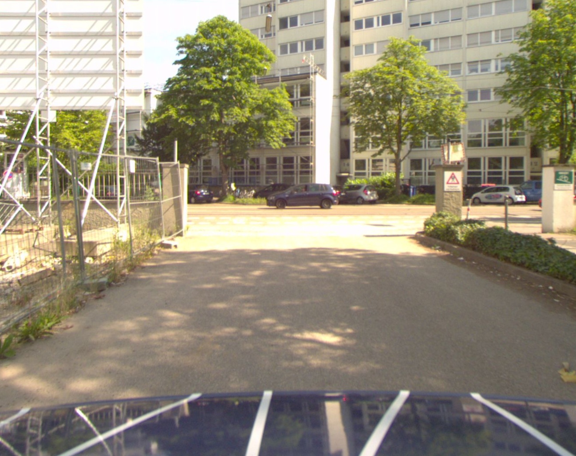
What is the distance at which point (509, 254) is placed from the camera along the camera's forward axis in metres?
7.01

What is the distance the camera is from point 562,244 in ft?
34.4

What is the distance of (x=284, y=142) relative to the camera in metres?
38.2

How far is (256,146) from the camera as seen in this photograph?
113ft

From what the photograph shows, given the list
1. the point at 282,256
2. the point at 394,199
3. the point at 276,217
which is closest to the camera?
the point at 282,256

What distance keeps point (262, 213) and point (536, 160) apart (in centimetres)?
3474

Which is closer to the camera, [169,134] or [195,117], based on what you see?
[195,117]

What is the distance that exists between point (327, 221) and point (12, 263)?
12906 mm

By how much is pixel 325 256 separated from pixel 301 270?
1.42 metres

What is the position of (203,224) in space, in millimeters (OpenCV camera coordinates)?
(-3604, -174, 16945)

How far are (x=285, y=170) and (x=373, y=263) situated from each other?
31750 millimetres

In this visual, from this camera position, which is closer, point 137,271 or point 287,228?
point 137,271

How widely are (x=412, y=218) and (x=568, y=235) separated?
8.18m

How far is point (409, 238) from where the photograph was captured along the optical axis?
12.0 metres

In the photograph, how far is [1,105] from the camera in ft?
32.4

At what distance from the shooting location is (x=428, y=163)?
42292mm

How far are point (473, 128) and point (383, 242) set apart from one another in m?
38.9

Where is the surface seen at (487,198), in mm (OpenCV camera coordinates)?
(15187, -2303, 31634)

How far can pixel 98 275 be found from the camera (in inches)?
240

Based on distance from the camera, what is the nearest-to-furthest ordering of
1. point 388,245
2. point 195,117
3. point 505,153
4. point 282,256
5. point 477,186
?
1. point 282,256
2. point 388,245
3. point 195,117
4. point 477,186
5. point 505,153

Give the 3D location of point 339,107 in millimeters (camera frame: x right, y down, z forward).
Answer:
(5568, -13262, 43784)

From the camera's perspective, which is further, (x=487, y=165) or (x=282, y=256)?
(x=487, y=165)

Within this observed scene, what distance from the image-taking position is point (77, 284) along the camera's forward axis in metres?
6.57
